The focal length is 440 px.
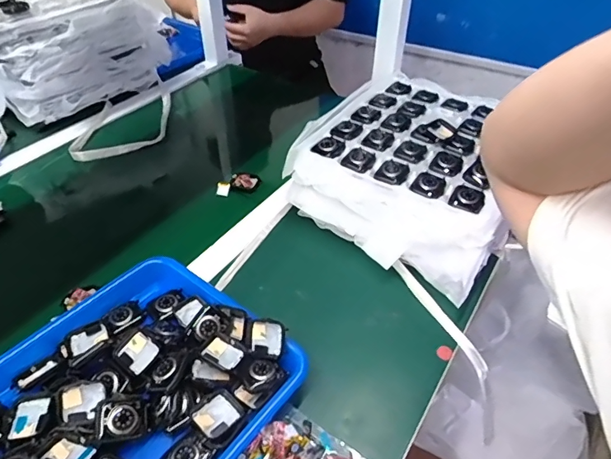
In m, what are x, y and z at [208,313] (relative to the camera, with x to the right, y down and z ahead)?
(-0.101, 0.088, 0.463)

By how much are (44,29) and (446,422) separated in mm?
947

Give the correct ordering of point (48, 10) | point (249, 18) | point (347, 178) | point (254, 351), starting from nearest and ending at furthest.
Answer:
1. point (254, 351)
2. point (347, 178)
3. point (48, 10)
4. point (249, 18)

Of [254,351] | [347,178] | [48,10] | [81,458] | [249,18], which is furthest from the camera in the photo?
[249,18]

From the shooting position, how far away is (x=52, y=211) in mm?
925

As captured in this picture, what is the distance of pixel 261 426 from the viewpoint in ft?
1.279

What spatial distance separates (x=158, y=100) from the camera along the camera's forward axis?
0.870 meters

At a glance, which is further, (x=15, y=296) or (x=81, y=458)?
(x=15, y=296)

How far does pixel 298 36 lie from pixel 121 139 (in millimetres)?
534

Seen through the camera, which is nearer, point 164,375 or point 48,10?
point 164,375

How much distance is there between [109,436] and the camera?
1.218ft

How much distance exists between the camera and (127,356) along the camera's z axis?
0.432m

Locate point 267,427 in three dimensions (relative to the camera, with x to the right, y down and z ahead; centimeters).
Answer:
(-3.4, 17.7, 39.6)

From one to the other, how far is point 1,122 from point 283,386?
2.402ft

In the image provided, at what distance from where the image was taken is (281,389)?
40.8cm

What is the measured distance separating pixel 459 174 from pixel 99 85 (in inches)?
26.09

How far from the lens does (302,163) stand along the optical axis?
581 millimetres

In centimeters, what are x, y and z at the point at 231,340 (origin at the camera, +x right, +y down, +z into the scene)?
(-7.5, 11.3, 45.2)

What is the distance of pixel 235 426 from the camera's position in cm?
40.0

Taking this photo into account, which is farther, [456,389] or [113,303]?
[456,389]

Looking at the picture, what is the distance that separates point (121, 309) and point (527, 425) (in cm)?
69.4

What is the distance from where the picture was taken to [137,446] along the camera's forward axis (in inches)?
15.12

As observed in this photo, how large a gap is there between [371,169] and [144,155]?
0.541 metres
